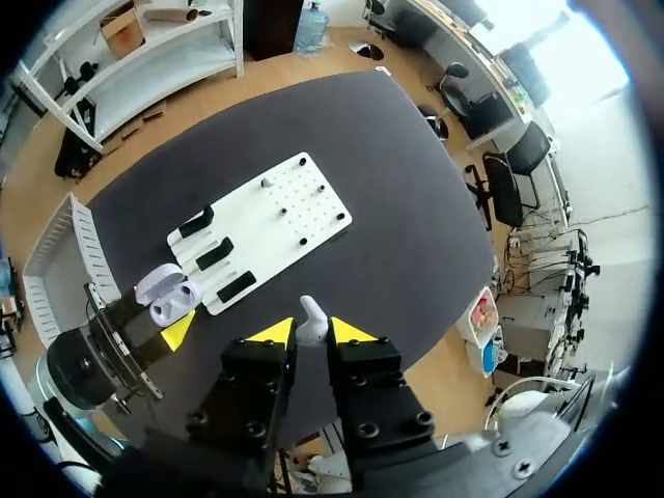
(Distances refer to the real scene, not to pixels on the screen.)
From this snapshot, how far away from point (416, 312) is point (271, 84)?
1.53 meters

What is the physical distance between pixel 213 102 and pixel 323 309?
55.75 inches

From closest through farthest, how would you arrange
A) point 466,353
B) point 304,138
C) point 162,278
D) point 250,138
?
point 162,278 < point 250,138 < point 304,138 < point 466,353

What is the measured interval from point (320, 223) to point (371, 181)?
144mm

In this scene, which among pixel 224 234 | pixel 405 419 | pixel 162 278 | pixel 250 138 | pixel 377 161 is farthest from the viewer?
pixel 377 161

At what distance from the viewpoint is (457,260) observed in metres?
0.46

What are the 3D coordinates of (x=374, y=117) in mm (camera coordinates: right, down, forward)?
(129, -292, 445)

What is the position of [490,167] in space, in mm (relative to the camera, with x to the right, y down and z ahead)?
(1129, -492, 1059)

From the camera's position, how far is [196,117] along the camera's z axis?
1046 mm

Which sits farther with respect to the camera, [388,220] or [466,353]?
[466,353]

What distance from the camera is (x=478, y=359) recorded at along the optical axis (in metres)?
1.10

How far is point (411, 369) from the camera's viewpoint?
3.741ft

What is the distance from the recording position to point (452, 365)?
48.00 inches

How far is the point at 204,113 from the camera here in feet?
3.48

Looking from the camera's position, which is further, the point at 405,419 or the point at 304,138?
the point at 304,138

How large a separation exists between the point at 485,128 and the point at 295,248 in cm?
216.2

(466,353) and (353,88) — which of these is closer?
(353,88)

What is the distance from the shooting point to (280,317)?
351mm

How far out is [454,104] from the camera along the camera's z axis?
3.803 feet

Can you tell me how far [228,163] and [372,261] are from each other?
0.32m

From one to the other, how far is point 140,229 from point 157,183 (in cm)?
9.3

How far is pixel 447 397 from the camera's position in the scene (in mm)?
1185

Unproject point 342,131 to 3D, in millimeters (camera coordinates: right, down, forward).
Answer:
(50, -233, 419)
